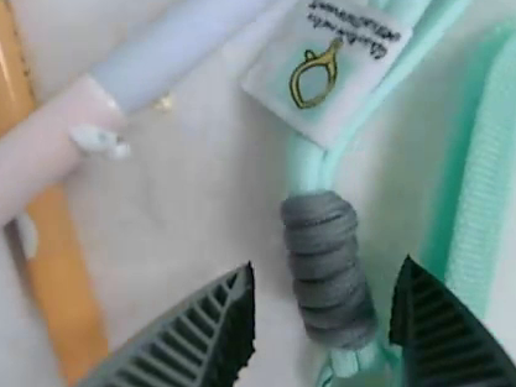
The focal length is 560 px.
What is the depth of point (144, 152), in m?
0.131
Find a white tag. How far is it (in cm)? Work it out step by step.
Pixel: (333, 53)
Edges: (282, 119), (366, 7)
Span in the image = sqrt((366 - 282)**2 + (119 - 7)**2) = 140 px
Physical span ~ 3.0 cm
Distance = focal length * physical span / span in the image = 560 * 3.0 / 140 = 12.0 cm
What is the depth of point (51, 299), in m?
0.124
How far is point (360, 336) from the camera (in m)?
0.127
